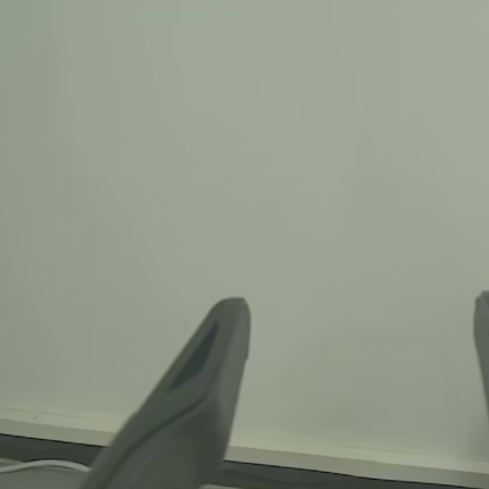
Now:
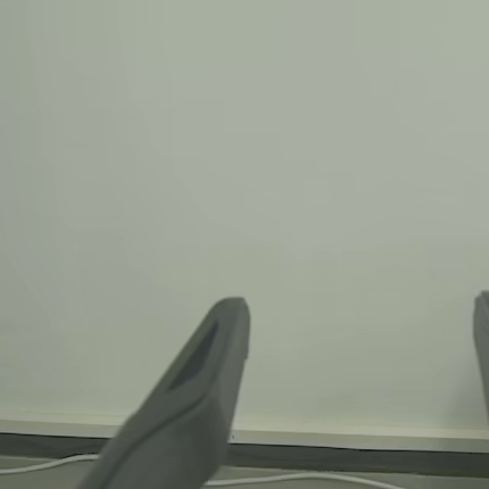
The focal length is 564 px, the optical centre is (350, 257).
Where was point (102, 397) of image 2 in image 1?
[72, 398]
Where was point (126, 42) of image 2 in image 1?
out of view
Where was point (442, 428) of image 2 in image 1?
[457, 459]
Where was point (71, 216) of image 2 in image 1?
[39, 185]
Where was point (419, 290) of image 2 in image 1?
[447, 298]
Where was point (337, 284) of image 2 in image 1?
[349, 285]
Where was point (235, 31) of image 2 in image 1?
out of view
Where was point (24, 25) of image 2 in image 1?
out of view
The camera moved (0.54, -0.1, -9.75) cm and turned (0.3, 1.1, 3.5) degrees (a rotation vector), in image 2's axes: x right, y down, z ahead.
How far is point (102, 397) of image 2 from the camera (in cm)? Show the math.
In image 1: (72, 398)
Lens distortion: small
Corrected for the turn = (72, 398) rotated by (-0.3, -1.1, -3.5) degrees = (67, 420)
Parallax in x = 67 - 102 = -35 px
Pixels from centre = 67 - 350 = -283 px
Depth = (focal length · move right - pixels from centre · move ahead) / parallax = (564 · 0.54 - (-283) · (-9.75)) / (-35) = (304.56 - 2759.25) / (-35) = -2454.69 / (-35) = 70.1 cm
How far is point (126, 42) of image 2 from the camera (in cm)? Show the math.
In image 1: out of view, so can't triangulate
Depth ≈ 49.1 cm
